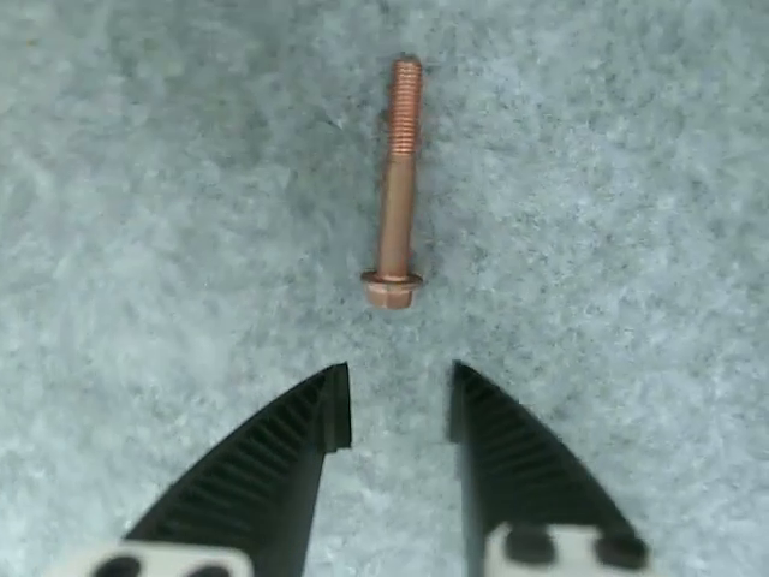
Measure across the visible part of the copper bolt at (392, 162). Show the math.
True size: about 7.5 cm
Endpoints: (391, 308), (393, 63)
Size in the image = sqrt((393 - 391)^2 + (308 - 63)^2) = 245 px
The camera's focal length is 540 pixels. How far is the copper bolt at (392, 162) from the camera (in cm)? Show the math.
Depth = focal length * true size / size in the image = 540 * 7.5 / 245 = 16.5 cm
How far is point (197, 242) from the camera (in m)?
0.18
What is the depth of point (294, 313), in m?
0.19
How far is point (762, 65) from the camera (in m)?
0.16
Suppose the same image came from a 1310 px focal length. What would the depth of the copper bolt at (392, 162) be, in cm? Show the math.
Depth = focal length * true size / size in the image = 1310 * 7.5 / 245 = 40.1 cm
